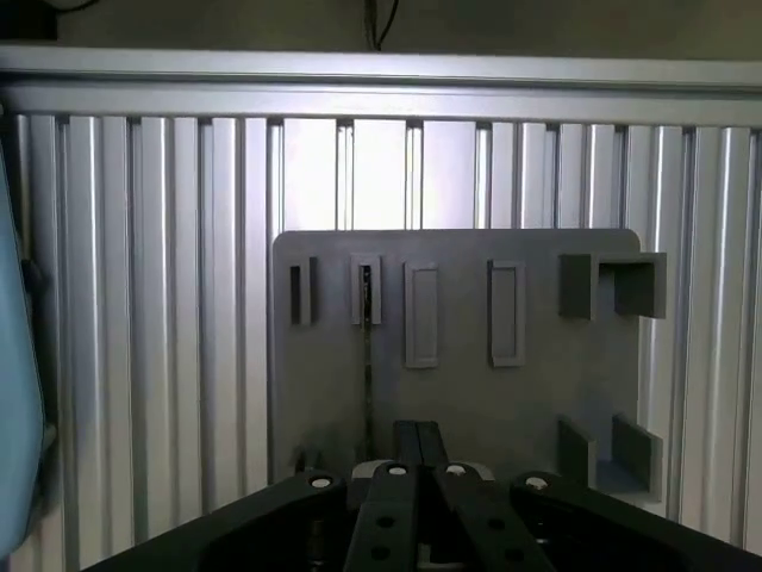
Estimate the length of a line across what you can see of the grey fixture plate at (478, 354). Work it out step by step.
True size ≈ 20.8 cm
Edges: (274, 355), (638, 352)
Size in the image = √((638 − 274)² + (355 − 352)²) = 364 px
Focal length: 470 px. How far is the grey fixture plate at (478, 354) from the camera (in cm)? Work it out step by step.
Distance from the camera = focal length × true size / size in the image = 470 × 20.8 / 364 = 26.9 cm
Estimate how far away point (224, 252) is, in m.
0.267
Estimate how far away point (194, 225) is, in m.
0.266
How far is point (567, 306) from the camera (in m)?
0.254
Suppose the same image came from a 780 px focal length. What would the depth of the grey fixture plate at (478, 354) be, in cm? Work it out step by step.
Distance from the camera = focal length × true size / size in the image = 780 × 20.8 / 364 = 44.6 cm
